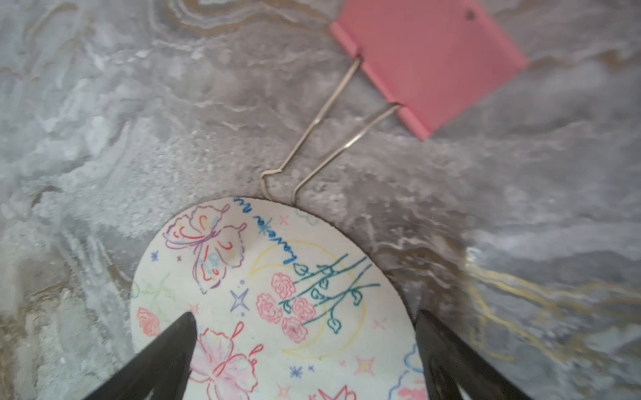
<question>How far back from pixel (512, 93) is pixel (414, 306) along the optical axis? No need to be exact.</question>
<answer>2 cm</answer>
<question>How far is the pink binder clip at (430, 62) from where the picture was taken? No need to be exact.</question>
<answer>7 cm</answer>
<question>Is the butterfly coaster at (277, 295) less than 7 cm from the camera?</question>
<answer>No</answer>
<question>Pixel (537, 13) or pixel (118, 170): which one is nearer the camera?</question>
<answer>Pixel (537, 13)</answer>
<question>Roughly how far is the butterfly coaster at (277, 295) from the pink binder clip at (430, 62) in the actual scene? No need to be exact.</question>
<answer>11 cm</answer>
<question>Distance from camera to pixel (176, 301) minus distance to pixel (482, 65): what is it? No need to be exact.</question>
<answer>7 cm</answer>
